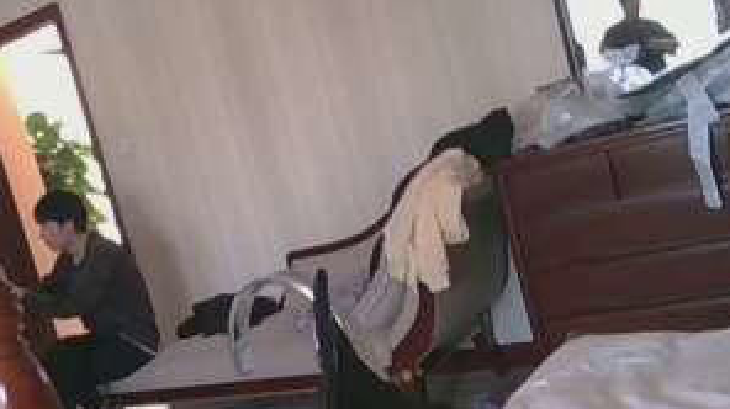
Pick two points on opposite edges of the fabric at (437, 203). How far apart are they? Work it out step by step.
Physical span: about 48.5 cm
Edges: (405, 284), (458, 151)
Span in the image = sqrt((458 - 405)^2 + (284 - 151)^2) = 143 px
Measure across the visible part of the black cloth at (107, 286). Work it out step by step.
Physical span: about 40.6 cm
Edges: (89, 331), (123, 249)
Span in the image = sqrt((123 - 89)^2 + (331 - 249)^2) = 89 px
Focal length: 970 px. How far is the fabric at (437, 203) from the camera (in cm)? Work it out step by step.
Distance from the camera = focal length * physical span / span in the image = 970 * 48.5 / 143 = 329.0 cm
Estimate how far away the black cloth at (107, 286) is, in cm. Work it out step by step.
Distance from the camera = focal length * physical span / span in the image = 970 * 40.6 / 89 = 442.5 cm
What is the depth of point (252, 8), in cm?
427.9
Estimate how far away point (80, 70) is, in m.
4.908
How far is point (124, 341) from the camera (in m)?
4.160
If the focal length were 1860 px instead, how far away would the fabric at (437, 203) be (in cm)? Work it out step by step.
Distance from the camera = focal length * physical span / span in the image = 1860 * 48.5 / 143 = 630.8 cm
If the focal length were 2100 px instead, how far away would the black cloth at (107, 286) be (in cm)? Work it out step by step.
Distance from the camera = focal length * physical span / span in the image = 2100 * 40.6 / 89 = 958.0 cm
